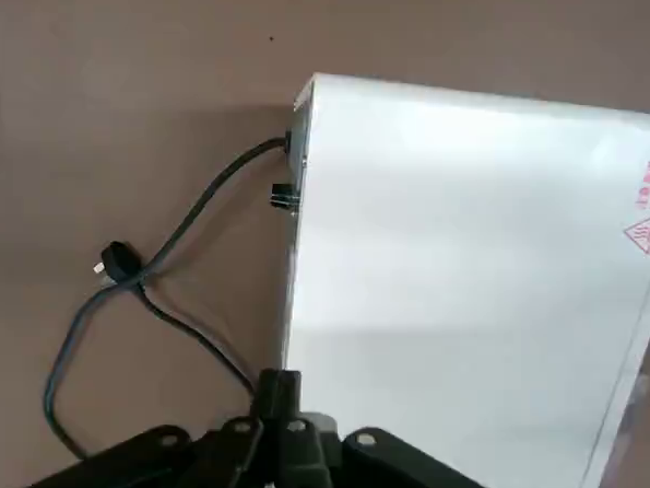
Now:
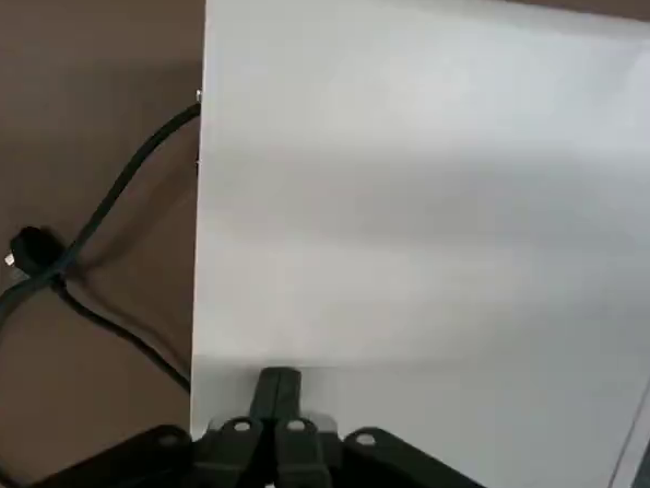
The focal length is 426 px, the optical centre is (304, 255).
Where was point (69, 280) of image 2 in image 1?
[146, 286]
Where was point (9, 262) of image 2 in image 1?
[97, 270]
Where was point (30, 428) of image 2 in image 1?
[106, 411]
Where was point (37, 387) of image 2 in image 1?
[114, 376]
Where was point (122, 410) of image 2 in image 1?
[184, 398]
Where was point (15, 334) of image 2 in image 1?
[99, 330]
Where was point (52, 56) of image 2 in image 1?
[144, 102]
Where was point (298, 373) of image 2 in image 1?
on the gripper
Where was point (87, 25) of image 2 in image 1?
[173, 78]
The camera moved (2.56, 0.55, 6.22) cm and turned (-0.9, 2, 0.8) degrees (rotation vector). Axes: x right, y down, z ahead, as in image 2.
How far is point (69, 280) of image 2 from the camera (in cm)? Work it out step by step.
Match in image 1: (146, 286)
Lens distortion: small
Corrected for the turn = (146, 286) rotated by (0.9, -2, -0.8) degrees = (129, 282)
Shift in x = 129 − 69 = 60 px
Pixels from centre = 129 − 304 = -175 px
Depth = (focal length × move right − pixels from centre × move ahead) / shift = (426 × 2.56 − (-175) × 6.22) / 60 = (1090.56 − (-1088.5)) / 60 = 2179.06 / 60 = 36.3 cm
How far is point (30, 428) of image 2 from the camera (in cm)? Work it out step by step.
Match in image 1: (106, 411)
Lens distortion: small
Corrected for the turn = (106, 411) rotated by (0.9, -2, -0.8) degrees = (91, 409)
Shift in x = 91 − 30 = 61 px
Pixels from centre = 91 − 304 = -213 px
Depth = (focal length × move right − pixels from centre × move ahead) / shift = (426 × 2.56 − (-213) × 6.22) / 61 = (1090.56 − (-1324.86)) / 61 = 2415.42 / 61 = 39.6 cm
